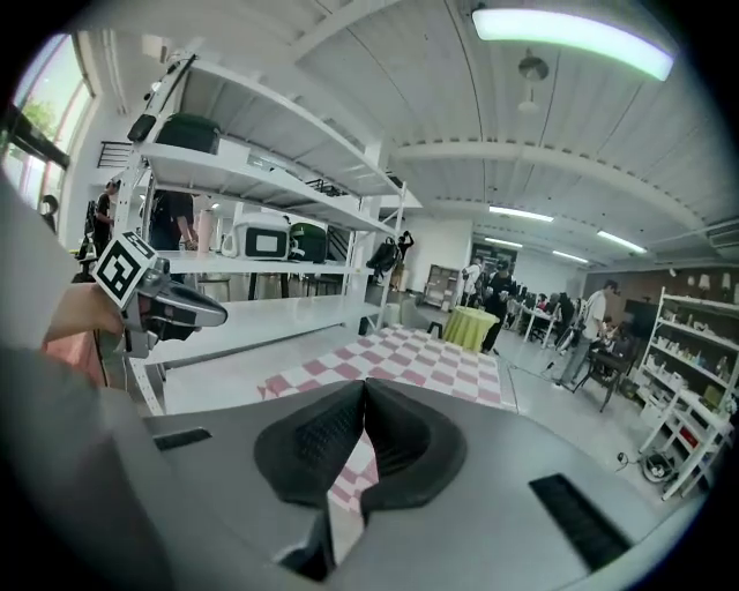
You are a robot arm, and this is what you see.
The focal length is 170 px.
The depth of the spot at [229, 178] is sixty-six centimetres.
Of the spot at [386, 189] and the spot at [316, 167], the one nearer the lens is the spot at [316, 167].
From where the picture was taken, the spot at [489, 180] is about two hundred forty centimetres away.
